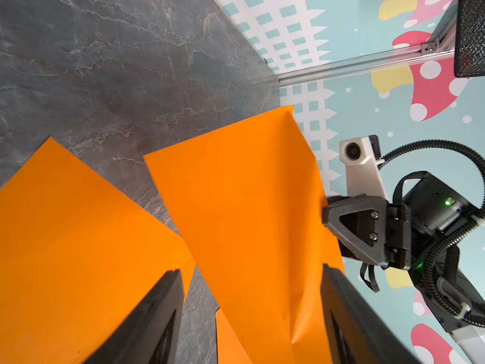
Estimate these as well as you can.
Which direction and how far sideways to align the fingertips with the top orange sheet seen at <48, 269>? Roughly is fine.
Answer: 122 millimetres left
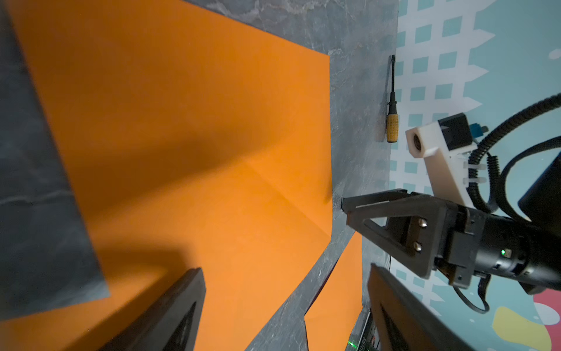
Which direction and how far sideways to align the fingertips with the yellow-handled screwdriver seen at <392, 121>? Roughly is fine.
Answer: 225 millimetres right
